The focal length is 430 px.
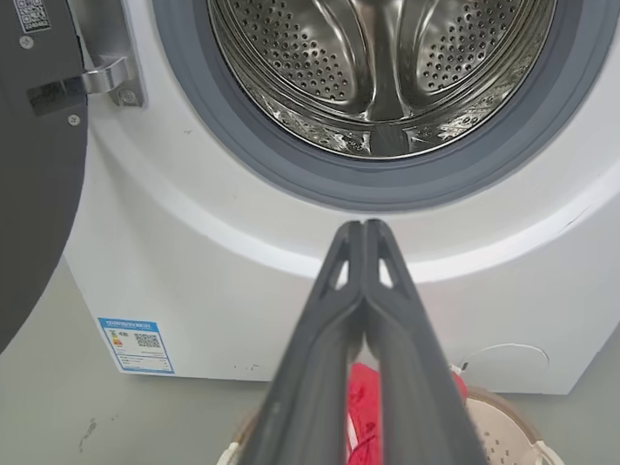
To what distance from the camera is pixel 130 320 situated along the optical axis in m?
0.540

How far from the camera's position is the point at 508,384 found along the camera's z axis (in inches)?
21.92

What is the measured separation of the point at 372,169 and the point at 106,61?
251mm

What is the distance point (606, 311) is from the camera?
447mm

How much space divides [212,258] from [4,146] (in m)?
0.205

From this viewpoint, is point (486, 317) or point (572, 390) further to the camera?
point (572, 390)

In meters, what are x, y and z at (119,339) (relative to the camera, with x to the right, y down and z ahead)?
(-0.230, 0.130, 0.567)

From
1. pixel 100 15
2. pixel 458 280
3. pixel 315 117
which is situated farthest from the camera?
pixel 315 117

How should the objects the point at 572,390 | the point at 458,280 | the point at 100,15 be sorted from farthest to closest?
the point at 572,390, the point at 458,280, the point at 100,15

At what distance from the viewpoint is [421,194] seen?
1.306ft

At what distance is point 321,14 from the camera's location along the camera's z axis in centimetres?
69.7

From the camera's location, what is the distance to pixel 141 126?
1.277ft

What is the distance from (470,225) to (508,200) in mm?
45

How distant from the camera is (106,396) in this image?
628 mm

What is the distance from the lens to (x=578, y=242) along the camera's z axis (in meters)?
0.385

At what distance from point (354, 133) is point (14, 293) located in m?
0.542

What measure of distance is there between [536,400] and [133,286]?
552mm

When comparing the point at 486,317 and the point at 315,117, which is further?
the point at 315,117

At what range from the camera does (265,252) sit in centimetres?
45.4

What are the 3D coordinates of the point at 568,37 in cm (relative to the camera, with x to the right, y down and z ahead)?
(20.0, -15.2, 29.8)

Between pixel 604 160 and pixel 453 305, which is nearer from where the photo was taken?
pixel 604 160

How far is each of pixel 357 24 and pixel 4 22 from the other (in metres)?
0.559

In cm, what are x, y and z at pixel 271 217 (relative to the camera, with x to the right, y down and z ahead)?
(-3.8, -1.6, 43.8)
